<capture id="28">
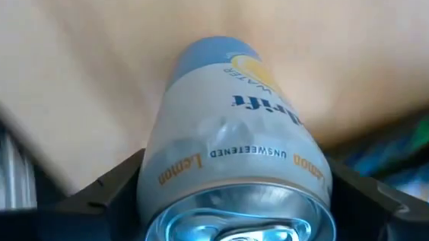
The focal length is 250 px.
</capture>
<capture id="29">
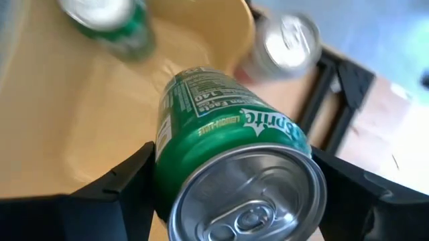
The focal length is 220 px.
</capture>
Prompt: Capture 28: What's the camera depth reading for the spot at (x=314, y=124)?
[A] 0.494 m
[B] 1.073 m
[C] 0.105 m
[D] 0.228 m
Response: D

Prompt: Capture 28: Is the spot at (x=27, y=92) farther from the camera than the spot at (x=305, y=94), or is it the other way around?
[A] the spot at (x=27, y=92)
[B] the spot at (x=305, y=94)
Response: B

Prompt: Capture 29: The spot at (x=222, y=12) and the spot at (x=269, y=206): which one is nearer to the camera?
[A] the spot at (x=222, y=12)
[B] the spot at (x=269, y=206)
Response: B

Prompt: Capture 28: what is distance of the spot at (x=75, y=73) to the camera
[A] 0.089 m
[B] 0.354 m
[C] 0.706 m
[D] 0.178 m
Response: D

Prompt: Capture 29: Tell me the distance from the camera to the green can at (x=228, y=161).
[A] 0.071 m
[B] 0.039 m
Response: A

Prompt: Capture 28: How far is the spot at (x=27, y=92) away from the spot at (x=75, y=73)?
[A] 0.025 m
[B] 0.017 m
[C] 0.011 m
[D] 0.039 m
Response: D

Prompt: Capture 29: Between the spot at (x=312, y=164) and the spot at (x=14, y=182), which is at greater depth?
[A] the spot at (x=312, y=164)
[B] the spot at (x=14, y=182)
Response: B

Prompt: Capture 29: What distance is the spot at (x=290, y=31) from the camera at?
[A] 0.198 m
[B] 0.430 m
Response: A

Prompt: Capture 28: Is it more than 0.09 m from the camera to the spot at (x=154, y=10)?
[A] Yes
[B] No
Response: A

